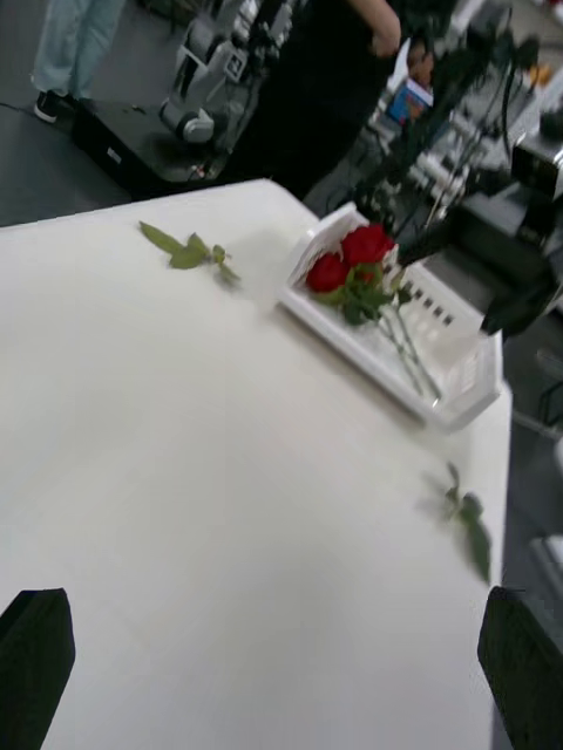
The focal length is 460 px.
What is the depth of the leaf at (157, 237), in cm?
65.9
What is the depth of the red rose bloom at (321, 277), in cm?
75.3
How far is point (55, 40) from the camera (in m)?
2.05
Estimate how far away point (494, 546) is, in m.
0.61
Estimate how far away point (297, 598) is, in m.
0.42
